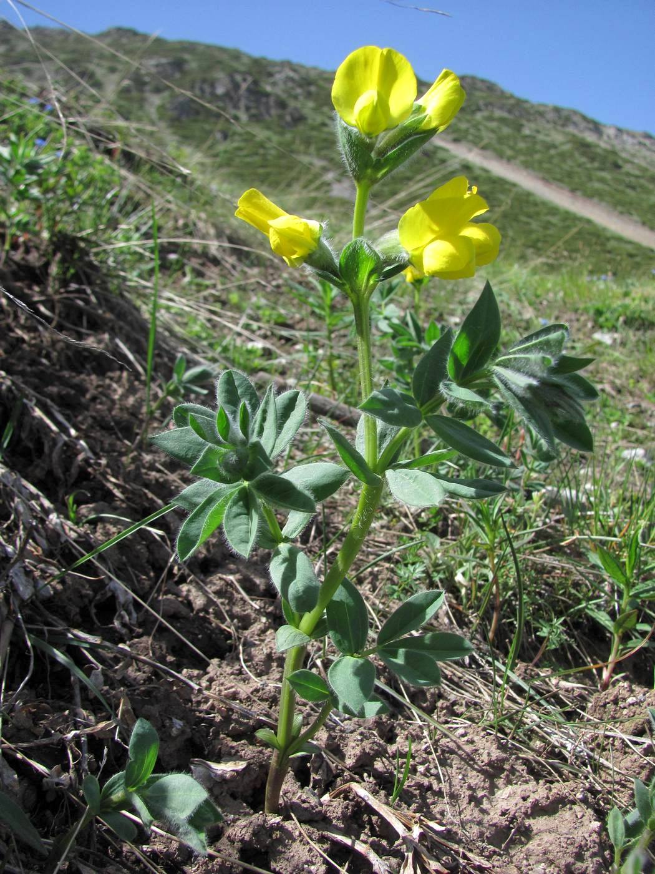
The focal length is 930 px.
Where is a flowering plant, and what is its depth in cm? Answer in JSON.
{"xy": [384, 408], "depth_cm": 23.2}
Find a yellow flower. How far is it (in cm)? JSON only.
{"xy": [449, 233], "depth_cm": 24.3}
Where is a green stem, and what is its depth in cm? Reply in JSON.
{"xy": [615, 646], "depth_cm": 34.4}
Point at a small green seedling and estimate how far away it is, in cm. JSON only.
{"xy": [145, 800], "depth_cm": 24.9}
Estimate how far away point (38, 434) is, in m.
0.38
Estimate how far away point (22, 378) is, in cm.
39.8
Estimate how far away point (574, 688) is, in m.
0.35
